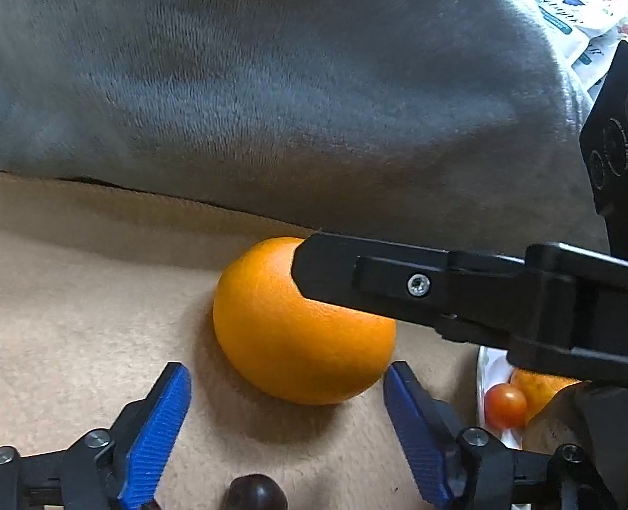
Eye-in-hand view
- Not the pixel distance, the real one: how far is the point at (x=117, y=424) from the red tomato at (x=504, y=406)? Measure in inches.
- About 8.6 in
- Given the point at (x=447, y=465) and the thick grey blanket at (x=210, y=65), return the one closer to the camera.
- The point at (x=447, y=465)
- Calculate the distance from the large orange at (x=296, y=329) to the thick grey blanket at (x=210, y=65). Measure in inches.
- About 3.9 in
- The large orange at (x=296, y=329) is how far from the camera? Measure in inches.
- About 4.6 in
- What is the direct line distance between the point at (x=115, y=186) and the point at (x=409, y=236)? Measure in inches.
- About 6.7 in
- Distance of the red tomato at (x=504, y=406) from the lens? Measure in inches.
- About 7.5 in
